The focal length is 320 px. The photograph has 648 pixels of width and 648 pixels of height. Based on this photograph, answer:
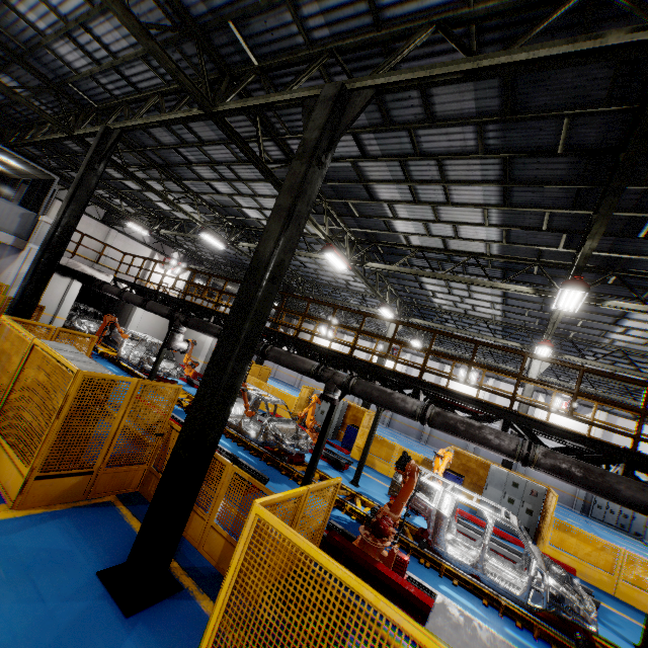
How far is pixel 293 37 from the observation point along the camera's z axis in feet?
19.9

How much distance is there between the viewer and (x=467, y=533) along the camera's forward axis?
34.2 ft

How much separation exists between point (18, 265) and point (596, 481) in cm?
1960

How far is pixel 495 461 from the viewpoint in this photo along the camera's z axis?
28.2 m

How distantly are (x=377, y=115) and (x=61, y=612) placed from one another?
9537mm

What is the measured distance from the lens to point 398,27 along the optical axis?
518cm

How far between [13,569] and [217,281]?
25027 mm

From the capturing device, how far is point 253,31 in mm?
6227

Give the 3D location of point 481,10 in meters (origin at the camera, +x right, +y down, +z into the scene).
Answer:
(2.17, -4.33, 4.47)

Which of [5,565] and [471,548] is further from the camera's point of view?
[471,548]

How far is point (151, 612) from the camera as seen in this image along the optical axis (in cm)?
414

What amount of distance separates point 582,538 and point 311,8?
1682cm

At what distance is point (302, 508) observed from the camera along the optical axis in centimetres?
392

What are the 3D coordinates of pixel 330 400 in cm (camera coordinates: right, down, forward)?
(17, 198, 841)

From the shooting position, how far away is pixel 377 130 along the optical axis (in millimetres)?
7391

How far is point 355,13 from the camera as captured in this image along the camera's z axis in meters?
5.26

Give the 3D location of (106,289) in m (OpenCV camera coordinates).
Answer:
(-10.27, -1.65, 15.32)

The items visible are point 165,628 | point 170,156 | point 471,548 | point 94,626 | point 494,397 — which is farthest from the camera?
point 494,397

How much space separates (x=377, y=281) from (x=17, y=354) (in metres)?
13.6

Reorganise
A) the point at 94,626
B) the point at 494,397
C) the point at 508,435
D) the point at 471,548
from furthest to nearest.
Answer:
the point at 494,397, the point at 471,548, the point at 508,435, the point at 94,626

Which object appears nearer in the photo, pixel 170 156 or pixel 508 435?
pixel 508 435

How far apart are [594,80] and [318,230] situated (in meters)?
7.74

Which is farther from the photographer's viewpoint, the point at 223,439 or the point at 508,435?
the point at 223,439
